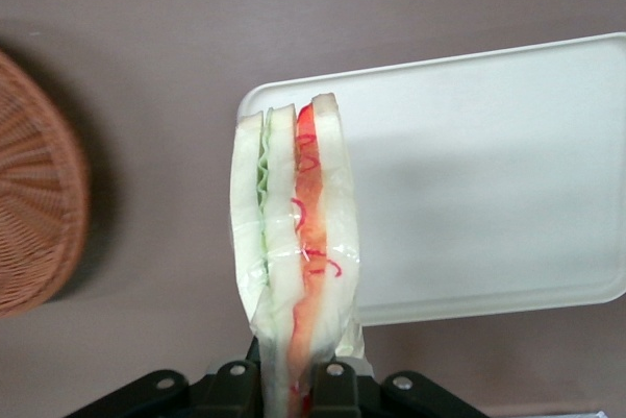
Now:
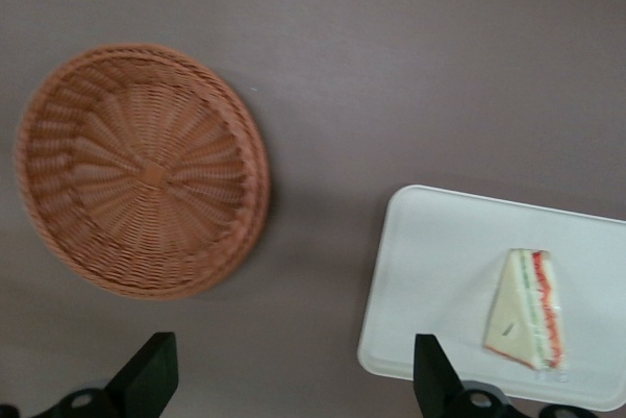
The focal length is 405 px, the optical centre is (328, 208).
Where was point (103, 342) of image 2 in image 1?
[12, 372]
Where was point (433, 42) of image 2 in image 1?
out of view
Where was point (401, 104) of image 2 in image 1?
out of view
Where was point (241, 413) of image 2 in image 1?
hidden
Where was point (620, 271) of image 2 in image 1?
[574, 113]
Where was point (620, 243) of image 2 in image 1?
[562, 75]
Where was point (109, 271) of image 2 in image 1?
out of view
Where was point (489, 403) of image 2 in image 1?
on the gripper
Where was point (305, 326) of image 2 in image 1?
[210, 296]
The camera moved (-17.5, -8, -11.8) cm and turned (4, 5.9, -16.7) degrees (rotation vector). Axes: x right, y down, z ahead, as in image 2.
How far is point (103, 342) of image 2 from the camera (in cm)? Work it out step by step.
In image 1: (12, 372)
Lens distortion: small
Corrected for the turn = (12, 372) rotated by (-4, -5.9, 16.7) degrees = (-114, 306)
Disparity in x = -114 - 103 = -217 px
Pixels from centre = -114 - 328 = -442 px
Depth = (focal length * move right - pixels from centre * move ahead) / disparity = (405 * (-17.5) - (-442) * (-11.8)) / (-217) = (-7087.5 - 5215.6) / (-217) = -12303.1 / (-217) = 56.7 cm
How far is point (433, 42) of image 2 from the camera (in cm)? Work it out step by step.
In image 1: out of view, so can't triangulate
Depth ~ 47.1 cm
